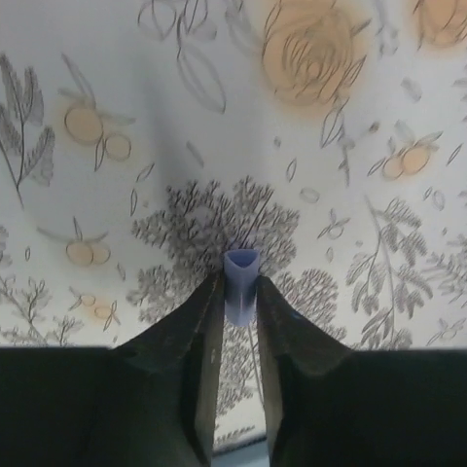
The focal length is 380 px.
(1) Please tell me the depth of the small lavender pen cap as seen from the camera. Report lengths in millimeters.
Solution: 139 mm
